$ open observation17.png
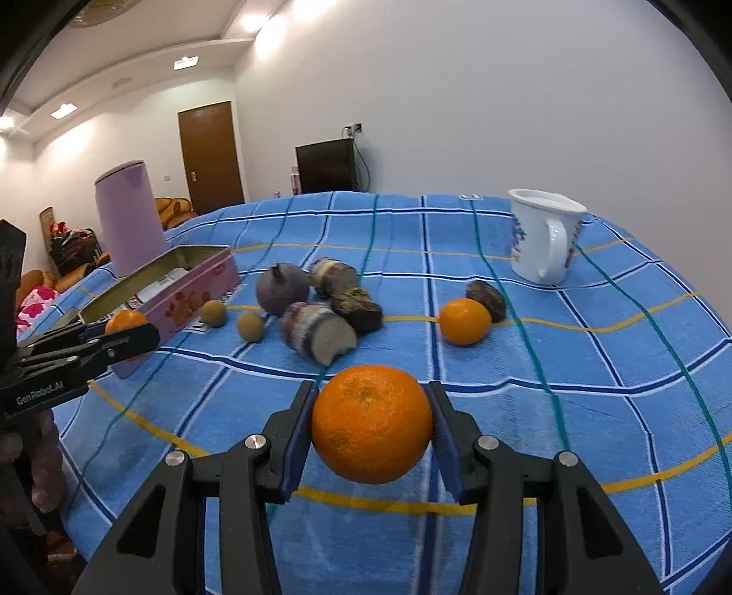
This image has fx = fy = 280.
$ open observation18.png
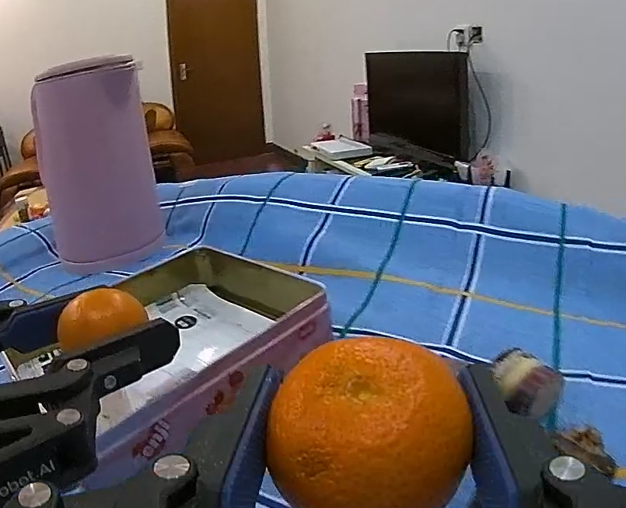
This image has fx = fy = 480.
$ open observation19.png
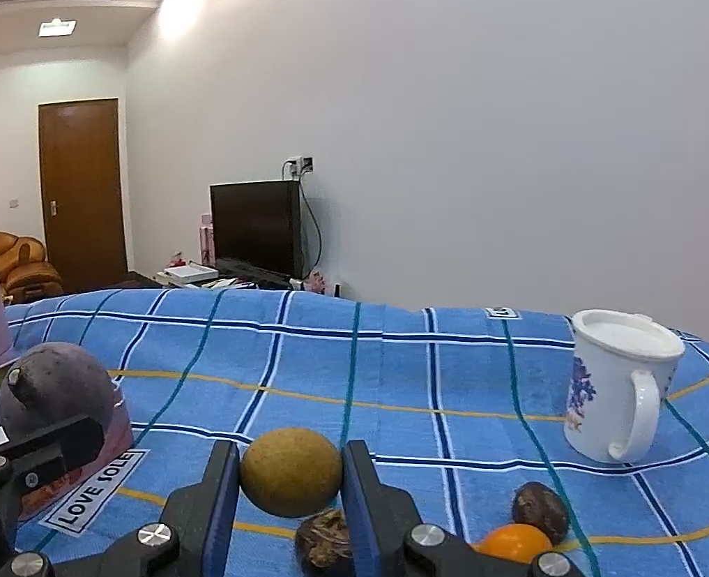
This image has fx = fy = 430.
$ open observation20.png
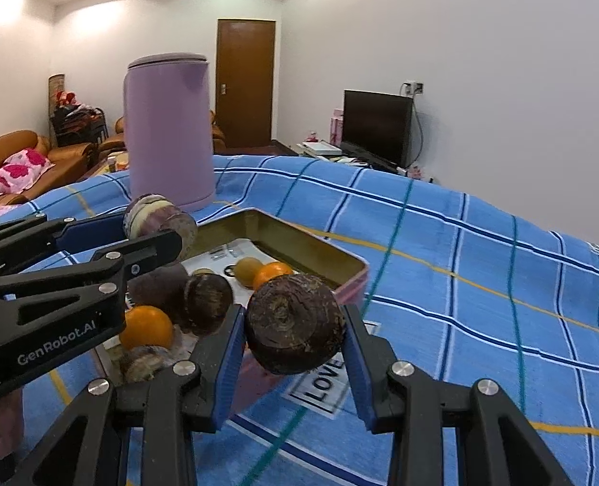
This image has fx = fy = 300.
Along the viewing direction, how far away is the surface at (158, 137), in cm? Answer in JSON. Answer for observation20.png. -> {"answer_cm": 33.7}
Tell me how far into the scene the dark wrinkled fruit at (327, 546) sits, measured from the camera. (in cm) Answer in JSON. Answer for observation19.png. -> {"answer_cm": 17.1}
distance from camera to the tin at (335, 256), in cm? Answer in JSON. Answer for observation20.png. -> {"answer_cm": 24.9}
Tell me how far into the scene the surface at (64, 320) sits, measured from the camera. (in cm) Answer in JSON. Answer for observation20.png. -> {"answer_cm": 6.8}
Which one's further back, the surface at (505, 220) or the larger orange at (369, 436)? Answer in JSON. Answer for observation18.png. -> {"answer": "surface at (505, 220)"}
